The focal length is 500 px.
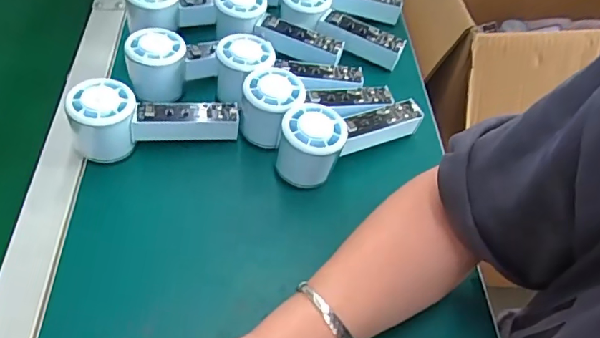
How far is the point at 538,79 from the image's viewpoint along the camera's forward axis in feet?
2.053

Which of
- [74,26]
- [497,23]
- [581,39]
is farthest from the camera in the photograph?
[497,23]

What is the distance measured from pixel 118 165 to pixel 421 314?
30.2 centimetres

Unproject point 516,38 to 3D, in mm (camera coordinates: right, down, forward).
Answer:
(258, -156, 597)

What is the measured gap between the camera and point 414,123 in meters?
0.511

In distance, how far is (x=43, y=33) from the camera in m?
0.744

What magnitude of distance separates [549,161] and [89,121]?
35.5 centimetres

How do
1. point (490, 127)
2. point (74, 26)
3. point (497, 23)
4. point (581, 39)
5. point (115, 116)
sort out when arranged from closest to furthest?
point (490, 127)
point (115, 116)
point (581, 39)
point (74, 26)
point (497, 23)

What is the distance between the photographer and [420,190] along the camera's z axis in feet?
1.274

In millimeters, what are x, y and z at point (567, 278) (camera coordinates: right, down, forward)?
(154, 63, 288)

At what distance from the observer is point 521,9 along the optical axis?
3.368ft

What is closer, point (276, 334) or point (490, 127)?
point (276, 334)

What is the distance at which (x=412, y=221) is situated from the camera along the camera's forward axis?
1.210 feet

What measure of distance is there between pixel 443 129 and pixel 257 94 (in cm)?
36.6

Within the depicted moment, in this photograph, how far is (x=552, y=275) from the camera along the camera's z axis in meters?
0.298

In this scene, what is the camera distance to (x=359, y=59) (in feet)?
1.945

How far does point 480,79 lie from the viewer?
0.615 meters

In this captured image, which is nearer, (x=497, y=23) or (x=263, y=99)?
(x=263, y=99)

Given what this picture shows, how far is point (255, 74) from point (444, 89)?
0.994 feet

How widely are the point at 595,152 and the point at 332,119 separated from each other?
0.240 metres

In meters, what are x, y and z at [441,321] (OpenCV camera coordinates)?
(0.107, 0.115, 0.378)

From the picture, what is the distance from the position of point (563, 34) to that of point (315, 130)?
36.7 cm

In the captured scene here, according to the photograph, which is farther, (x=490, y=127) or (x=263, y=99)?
(x=263, y=99)
